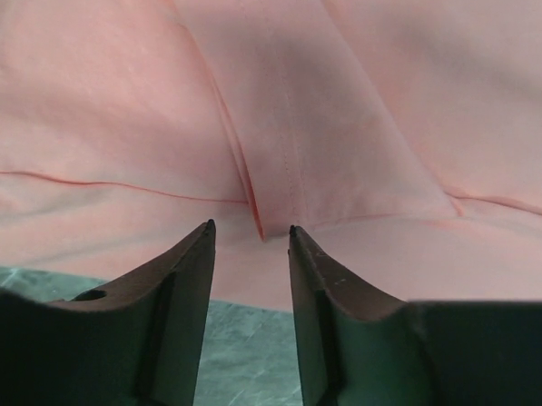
Are the gripper fingertips closer than 200 millimetres to the pink cloth @ column 370, row 108? Return a boolean.
True
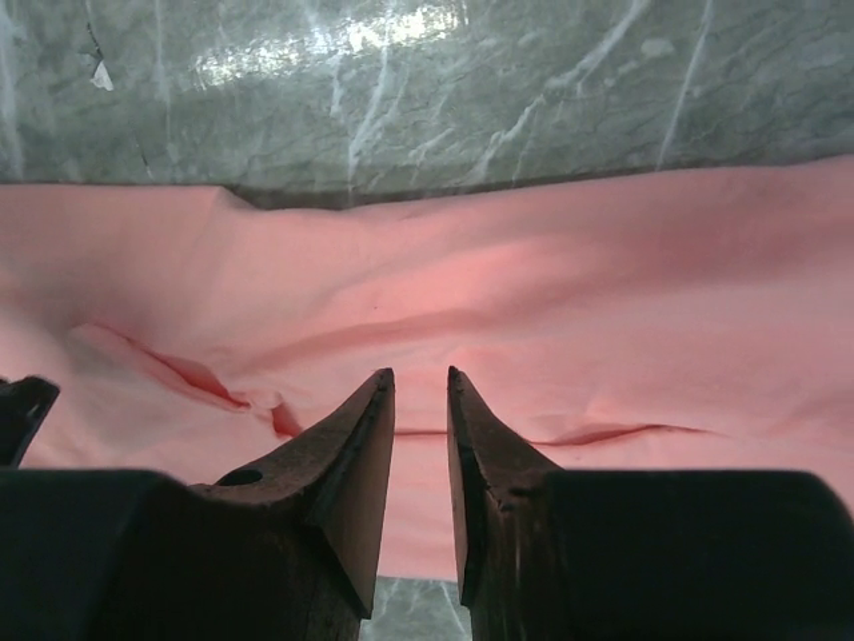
Are the gripper fingertips closer than 60 millimetres to the pink cloth @ column 200, row 323? Return a boolean.
False
